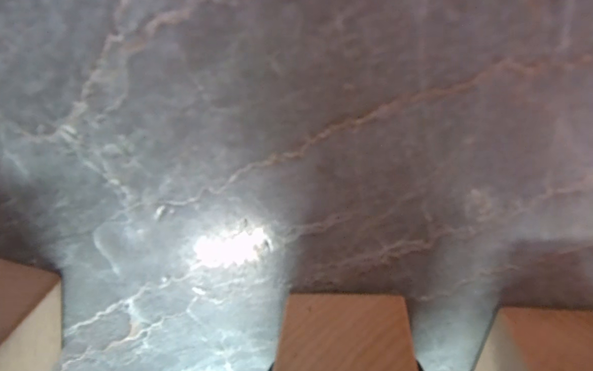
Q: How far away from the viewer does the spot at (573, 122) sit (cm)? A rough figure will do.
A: Approx. 6 centimetres
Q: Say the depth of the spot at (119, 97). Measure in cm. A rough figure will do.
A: Approx. 7 centimetres
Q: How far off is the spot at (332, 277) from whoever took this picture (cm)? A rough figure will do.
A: Approx. 8 centimetres
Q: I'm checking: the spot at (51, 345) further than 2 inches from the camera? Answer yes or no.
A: Yes
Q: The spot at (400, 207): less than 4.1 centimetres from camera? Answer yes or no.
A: No
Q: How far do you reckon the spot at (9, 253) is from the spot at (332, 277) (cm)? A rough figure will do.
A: Approx. 8 centimetres
